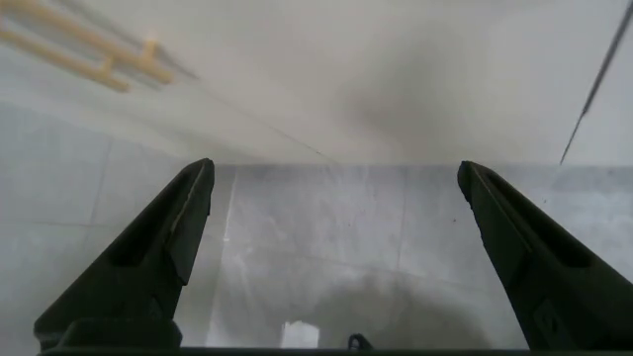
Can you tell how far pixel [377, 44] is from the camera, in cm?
26.1 cm
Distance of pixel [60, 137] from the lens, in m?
0.650 m
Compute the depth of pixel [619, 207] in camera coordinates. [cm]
53.3 cm
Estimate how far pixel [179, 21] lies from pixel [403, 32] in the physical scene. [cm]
18.1 cm
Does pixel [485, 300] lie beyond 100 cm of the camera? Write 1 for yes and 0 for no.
0
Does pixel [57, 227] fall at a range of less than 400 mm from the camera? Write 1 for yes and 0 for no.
0
